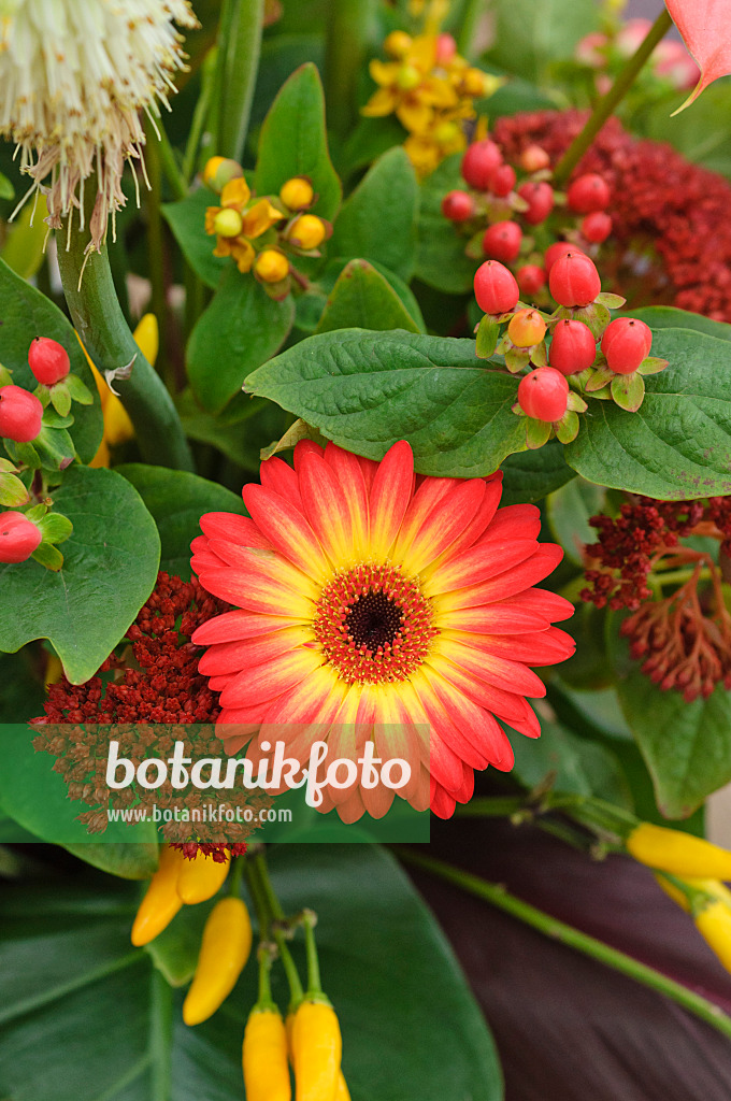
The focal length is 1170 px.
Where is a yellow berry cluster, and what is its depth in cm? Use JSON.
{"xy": [427, 94], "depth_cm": 34.2}
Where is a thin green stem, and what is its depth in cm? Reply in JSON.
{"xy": [120, 353], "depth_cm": 24.4}
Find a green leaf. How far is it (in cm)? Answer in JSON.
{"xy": [399, 398], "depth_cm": 24.2}
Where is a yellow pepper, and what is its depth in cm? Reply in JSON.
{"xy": [218, 959], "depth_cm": 28.4}
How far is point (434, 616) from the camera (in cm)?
24.8
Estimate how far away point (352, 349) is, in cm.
24.3
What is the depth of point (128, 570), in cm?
24.3
